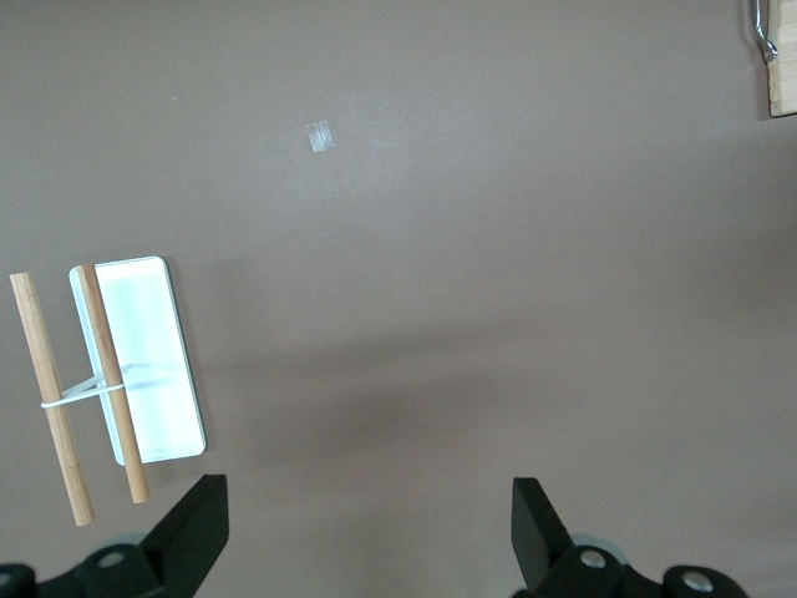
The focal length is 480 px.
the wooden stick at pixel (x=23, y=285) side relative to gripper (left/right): left
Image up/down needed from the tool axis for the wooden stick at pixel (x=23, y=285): up
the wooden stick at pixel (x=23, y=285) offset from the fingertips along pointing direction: 254 mm
